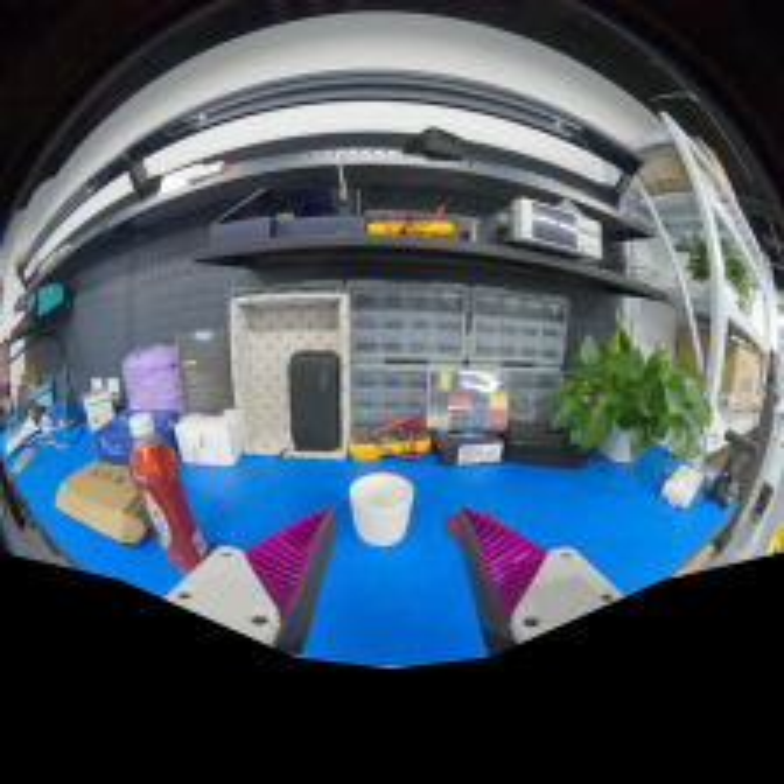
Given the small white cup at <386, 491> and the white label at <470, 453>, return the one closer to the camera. The small white cup.
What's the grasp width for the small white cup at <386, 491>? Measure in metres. 0.077 m.
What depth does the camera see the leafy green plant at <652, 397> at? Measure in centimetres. 43.5 cm.
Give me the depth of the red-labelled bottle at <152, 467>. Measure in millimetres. 242 mm.
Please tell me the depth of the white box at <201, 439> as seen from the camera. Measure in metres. 0.559 m.
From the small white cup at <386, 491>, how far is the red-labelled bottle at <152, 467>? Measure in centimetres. 32.4 cm.
